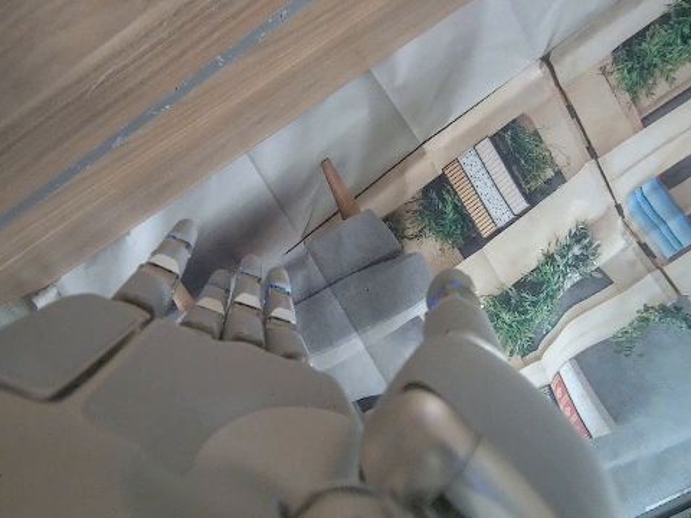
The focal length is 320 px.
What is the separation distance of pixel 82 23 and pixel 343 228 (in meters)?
0.417

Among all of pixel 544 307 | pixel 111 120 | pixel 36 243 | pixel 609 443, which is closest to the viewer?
pixel 111 120

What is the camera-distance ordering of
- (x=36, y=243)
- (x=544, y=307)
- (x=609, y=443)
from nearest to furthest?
(x=36, y=243) → (x=544, y=307) → (x=609, y=443)

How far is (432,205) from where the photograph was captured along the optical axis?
1.754 ft

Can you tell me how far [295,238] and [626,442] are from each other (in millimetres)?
672

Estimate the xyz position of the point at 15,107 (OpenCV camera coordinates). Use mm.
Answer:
(-211, -90, 180)

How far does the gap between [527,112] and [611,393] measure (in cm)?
47.3

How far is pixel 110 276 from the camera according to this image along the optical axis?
53.3 cm

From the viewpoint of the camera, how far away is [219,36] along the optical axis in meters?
0.248

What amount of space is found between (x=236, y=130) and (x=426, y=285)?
35.8 centimetres

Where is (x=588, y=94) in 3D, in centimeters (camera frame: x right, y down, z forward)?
(38.5, -24.5, 58.5)

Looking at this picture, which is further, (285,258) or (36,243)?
(285,258)

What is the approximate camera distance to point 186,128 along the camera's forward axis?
33.7cm

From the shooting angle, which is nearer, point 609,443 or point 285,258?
point 285,258

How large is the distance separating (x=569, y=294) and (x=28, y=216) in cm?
78.0

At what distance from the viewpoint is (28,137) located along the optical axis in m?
0.206

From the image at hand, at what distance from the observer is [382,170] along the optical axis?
1.780 feet

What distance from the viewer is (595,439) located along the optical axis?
2.086 ft

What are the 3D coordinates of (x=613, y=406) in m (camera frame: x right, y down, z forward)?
(0.465, 0.242, 0.628)

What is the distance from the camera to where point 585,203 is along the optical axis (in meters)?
0.594

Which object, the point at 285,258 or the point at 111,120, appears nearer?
the point at 111,120

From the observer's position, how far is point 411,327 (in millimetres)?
532

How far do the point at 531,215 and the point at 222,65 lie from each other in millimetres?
506
